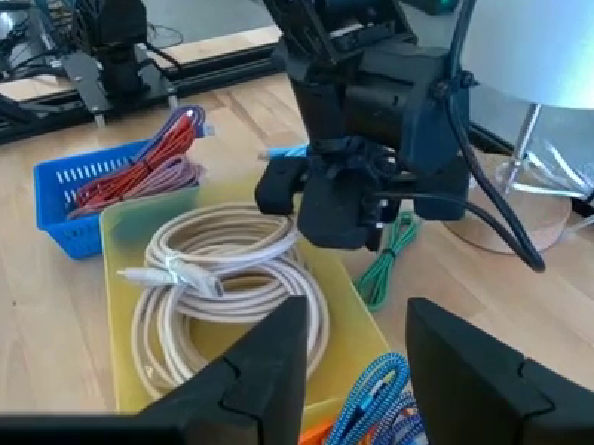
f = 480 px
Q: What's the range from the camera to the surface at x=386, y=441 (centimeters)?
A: 28.6 centimeters.
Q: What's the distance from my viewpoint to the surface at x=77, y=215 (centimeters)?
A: 48.2 centimeters.
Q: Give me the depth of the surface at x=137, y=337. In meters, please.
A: 0.380 meters.
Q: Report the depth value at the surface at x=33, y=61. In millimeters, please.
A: 2768 millimeters.
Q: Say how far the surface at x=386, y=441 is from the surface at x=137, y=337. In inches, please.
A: 8.1 inches.
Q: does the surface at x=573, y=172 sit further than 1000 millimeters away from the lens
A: No.
